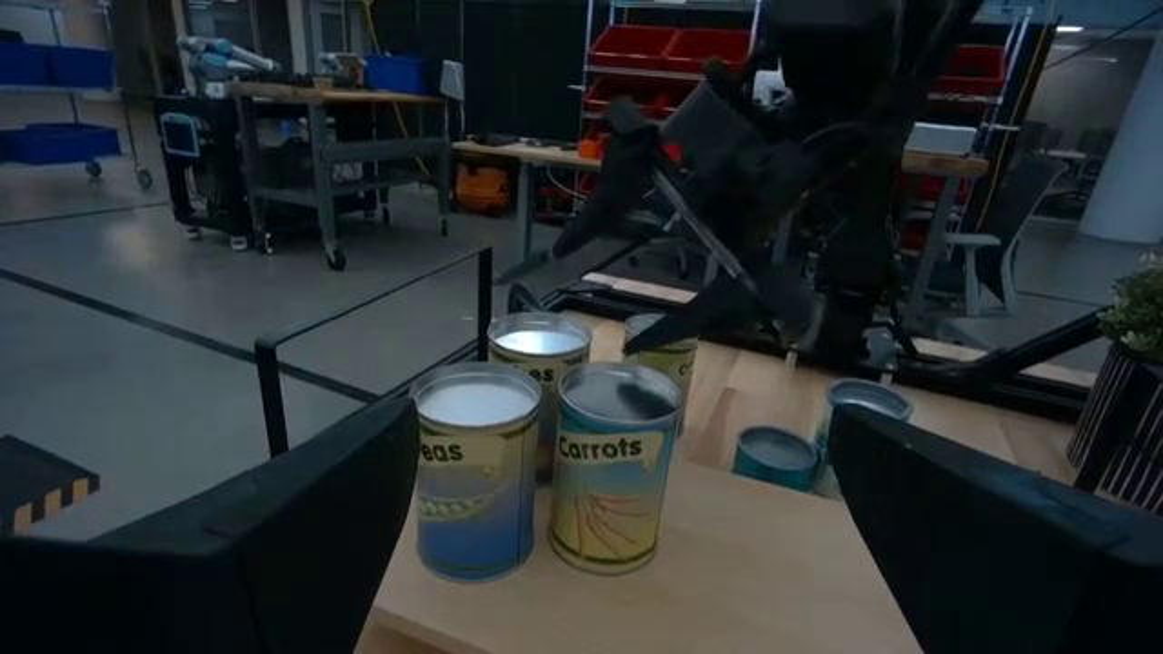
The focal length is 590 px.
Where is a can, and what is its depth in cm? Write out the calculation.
Pixel: (620, 396)
Edge pixels: (605, 573), (621, 363)
Size in the image = √((621 − 605)² + (573 − 363)²) = 211 px
True size ≈ 11.7 cm
Depth = focal length × true size / size in the image = 590 × 11.7 / 211 = 32.7 cm
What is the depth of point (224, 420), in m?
2.03
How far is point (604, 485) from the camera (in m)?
0.30
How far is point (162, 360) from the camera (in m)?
2.38
